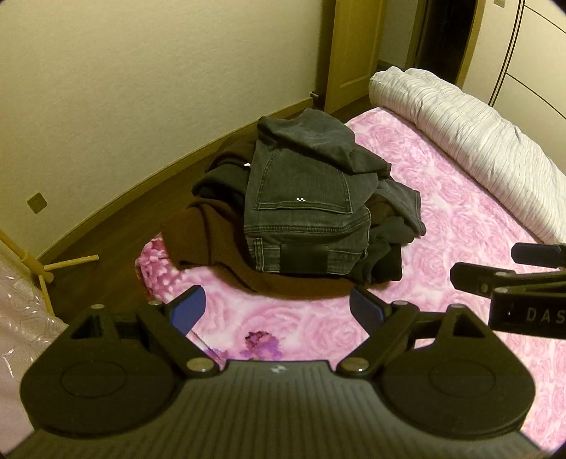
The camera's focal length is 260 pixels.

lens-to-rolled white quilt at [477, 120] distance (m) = 0.75
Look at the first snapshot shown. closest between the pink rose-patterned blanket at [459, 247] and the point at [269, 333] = point at [269, 333]
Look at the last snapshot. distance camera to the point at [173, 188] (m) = 1.43
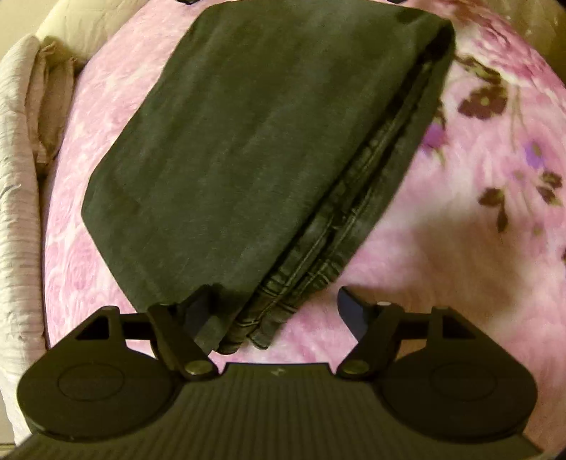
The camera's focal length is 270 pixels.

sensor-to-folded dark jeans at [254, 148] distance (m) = 0.19
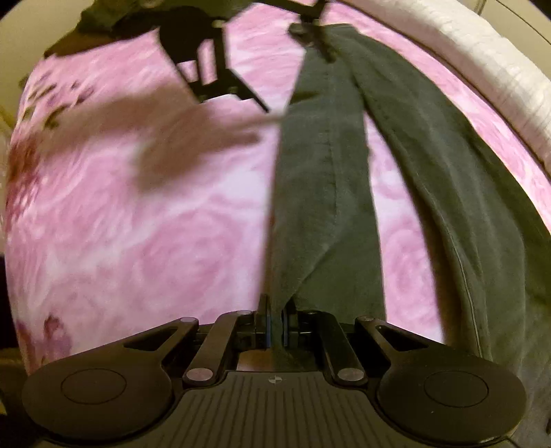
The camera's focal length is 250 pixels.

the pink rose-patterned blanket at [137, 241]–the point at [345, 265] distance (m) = 0.14
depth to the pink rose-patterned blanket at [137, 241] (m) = 0.17
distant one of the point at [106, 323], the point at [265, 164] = point at [265, 164]
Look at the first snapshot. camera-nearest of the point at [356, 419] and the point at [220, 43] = point at [356, 419]
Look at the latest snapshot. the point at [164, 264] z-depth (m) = 0.17
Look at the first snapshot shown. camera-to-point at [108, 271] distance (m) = 1.11
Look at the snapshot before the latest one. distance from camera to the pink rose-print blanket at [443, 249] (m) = 0.15
